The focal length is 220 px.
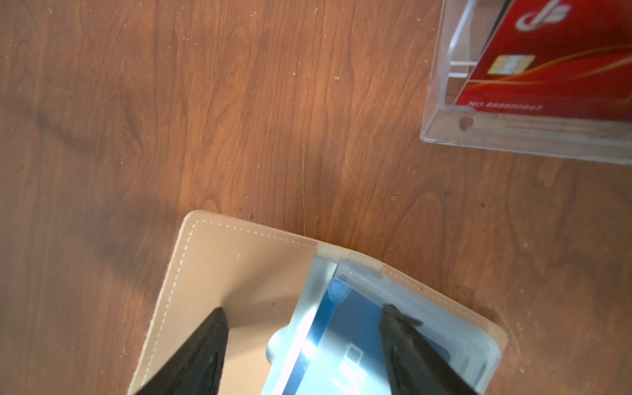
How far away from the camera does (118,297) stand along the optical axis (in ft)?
0.609

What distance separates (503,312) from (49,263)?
35.9cm

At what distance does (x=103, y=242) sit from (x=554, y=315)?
0.302 meters

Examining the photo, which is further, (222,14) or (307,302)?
(222,14)

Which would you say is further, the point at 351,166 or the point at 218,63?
the point at 218,63

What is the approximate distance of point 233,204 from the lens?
0.153 meters

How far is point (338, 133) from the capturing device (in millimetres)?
131

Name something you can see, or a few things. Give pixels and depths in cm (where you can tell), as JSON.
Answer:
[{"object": "clear acrylic rack", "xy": [479, 137]}, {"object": "red VIP card", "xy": [564, 61], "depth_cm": 7.4}, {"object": "frosted sleeve", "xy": [308, 307]}, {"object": "blue credit card", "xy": [345, 328]}]

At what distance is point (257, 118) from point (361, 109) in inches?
2.67

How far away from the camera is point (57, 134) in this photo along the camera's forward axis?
0.216 meters

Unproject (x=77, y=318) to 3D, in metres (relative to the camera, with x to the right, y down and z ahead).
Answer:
(-0.208, 0.106, 0.201)

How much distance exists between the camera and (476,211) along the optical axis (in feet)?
0.355

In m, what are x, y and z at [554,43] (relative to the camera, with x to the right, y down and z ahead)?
(0.079, -0.044, 0.070)

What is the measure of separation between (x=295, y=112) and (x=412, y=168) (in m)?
0.076

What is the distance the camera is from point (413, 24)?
11.7 cm

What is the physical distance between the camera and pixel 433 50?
115 millimetres

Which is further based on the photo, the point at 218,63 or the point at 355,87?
the point at 218,63

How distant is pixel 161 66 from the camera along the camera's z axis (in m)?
0.177
